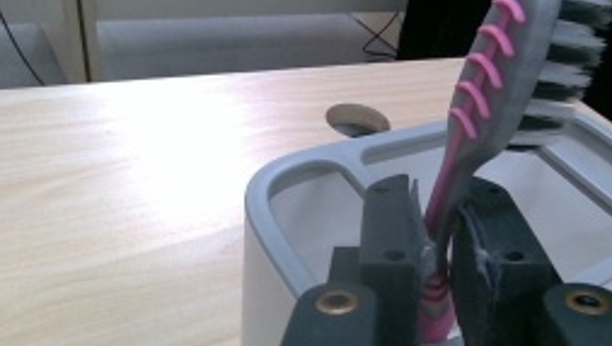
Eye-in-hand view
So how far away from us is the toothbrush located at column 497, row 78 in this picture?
About 0.076 metres.
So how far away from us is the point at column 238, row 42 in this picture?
About 1.919 metres.
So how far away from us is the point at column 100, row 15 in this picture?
About 1.417 metres.
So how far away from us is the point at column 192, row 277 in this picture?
About 0.258 metres.
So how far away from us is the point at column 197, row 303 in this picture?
About 0.246 metres.
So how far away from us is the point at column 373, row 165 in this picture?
About 0.164 metres.
